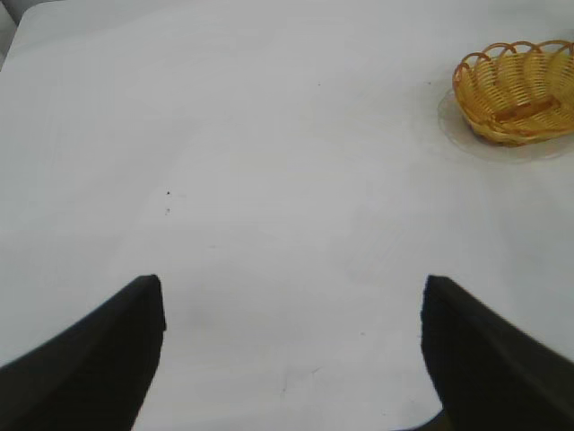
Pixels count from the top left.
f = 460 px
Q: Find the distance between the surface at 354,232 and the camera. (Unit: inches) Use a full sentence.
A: Measured from the camera, the surface at 354,232 is 15.7 inches away.
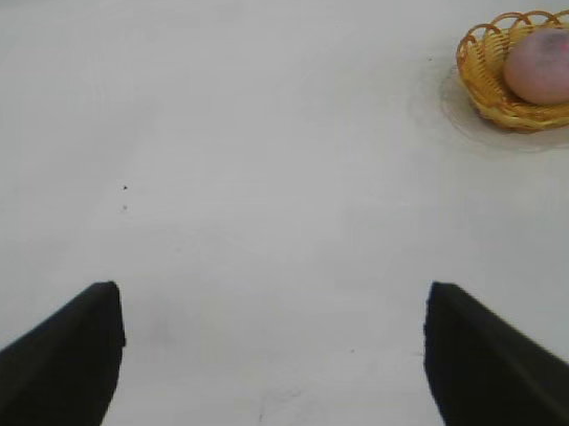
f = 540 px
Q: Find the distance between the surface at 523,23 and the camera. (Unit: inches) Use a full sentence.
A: Measured from the camera, the surface at 523,23 is 20.6 inches away.
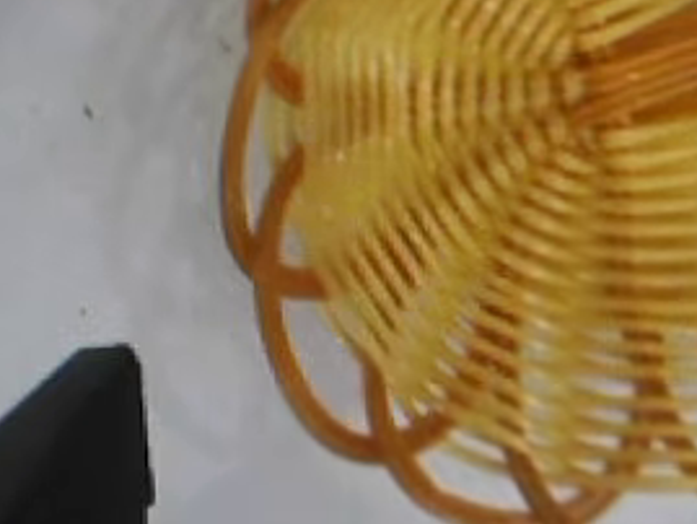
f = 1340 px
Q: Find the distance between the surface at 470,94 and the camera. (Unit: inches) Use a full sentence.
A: Measured from the camera, the surface at 470,94 is 7.3 inches away.
